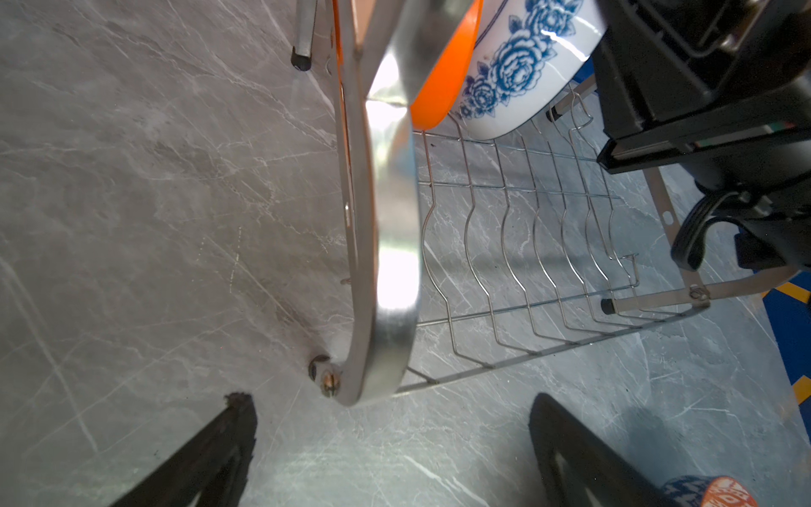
If an object sitting exactly at the photo's centre swapped places with the blue-flowered bowl seen at (539, 37), which way would the blue-flowered bowl seen at (539, 37) move, right or left?
left
Does a leftward nudge carry the blue-flowered bowl seen at (539, 37) toward the centre or away from the centre of the image?
toward the centre
